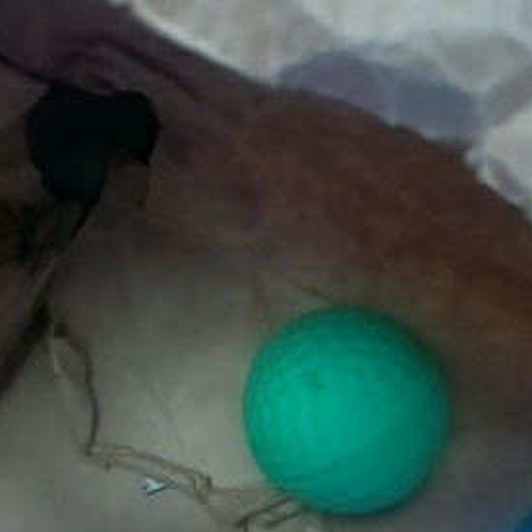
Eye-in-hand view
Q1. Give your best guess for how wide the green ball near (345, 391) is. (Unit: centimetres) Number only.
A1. 4.0

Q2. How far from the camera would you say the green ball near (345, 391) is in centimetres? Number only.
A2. 11.8

